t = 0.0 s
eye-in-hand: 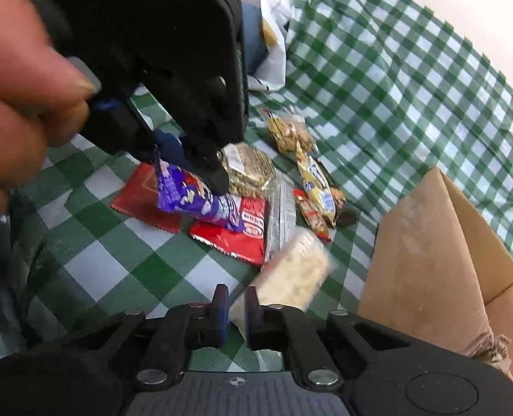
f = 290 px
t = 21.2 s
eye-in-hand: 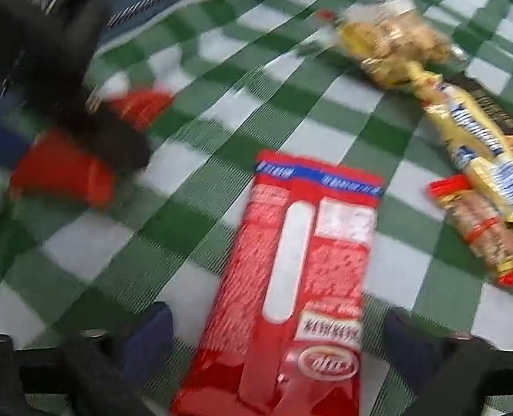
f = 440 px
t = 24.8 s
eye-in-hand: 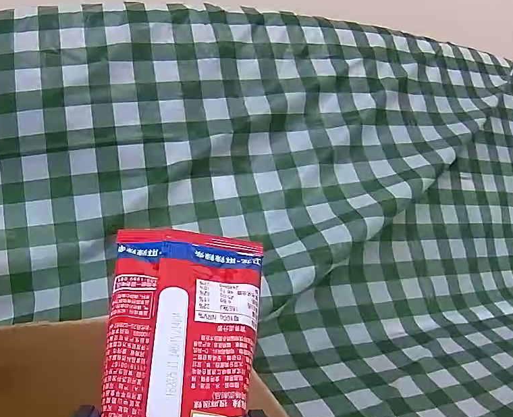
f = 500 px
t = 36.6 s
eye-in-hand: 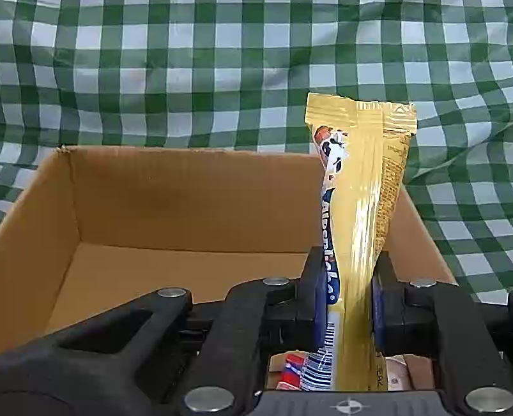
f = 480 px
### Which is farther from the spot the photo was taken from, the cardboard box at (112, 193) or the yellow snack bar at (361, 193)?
The cardboard box.

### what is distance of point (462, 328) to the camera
About 0.075 m.

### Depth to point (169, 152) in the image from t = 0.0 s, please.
About 0.165 m.

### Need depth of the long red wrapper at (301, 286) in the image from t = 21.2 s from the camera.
About 0.169 m.

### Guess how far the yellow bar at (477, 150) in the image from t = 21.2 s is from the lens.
About 0.216 m.

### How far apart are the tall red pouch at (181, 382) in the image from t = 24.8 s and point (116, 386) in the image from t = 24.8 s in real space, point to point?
About 0.020 m.

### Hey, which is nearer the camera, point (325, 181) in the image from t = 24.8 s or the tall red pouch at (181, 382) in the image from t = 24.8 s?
The tall red pouch at (181, 382) in the image from t = 24.8 s.

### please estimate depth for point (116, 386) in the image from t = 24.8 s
About 0.141 m.

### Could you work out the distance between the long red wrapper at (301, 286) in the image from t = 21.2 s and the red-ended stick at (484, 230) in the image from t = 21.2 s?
About 0.099 m.

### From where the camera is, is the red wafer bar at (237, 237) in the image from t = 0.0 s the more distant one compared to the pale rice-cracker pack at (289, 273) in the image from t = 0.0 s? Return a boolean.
True

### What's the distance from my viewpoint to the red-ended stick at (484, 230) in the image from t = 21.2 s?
About 0.195 m.

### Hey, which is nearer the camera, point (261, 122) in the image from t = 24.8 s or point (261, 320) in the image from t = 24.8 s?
Point (261, 320) in the image from t = 24.8 s.

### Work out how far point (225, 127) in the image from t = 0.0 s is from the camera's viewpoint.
About 0.138 m.

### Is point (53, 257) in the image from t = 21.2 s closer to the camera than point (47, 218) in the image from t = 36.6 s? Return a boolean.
True

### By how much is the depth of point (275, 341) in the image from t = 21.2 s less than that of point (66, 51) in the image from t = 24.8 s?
0.462 m.

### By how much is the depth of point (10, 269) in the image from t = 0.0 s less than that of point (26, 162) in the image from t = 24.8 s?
0.452 m.

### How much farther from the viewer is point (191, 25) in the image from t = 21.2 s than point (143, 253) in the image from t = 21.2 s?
About 0.105 m.

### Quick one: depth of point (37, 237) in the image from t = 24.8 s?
About 0.580 m.

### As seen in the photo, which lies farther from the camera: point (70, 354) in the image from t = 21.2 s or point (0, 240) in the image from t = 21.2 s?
Point (0, 240) in the image from t = 21.2 s.

